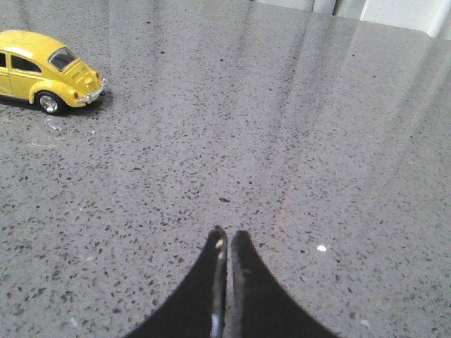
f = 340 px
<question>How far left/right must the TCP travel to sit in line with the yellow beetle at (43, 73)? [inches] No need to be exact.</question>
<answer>left: 5 in</answer>
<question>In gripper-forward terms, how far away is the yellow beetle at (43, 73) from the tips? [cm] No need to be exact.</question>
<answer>approximately 15 cm</answer>
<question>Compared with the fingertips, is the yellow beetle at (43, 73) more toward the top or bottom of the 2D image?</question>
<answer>top</answer>
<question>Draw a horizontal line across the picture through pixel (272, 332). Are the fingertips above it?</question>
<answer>yes</answer>
